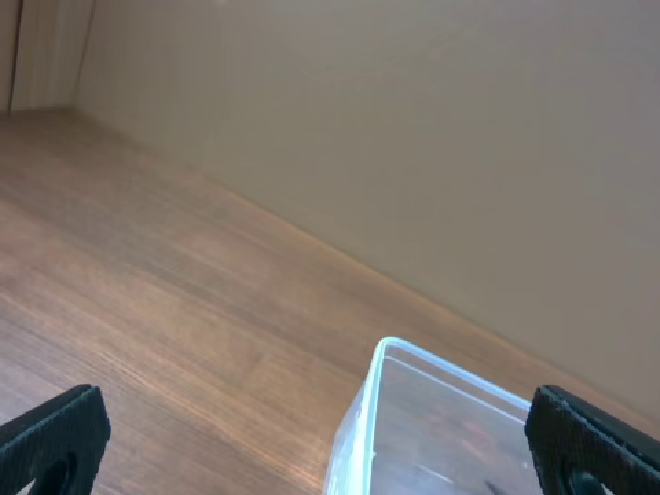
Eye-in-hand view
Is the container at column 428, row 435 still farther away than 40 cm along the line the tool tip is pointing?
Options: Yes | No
No
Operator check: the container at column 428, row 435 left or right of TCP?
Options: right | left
right
